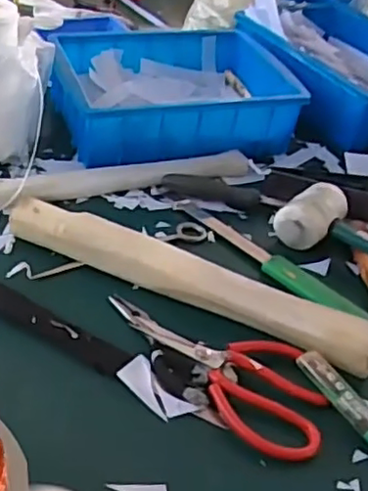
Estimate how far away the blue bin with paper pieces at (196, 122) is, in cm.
78.2
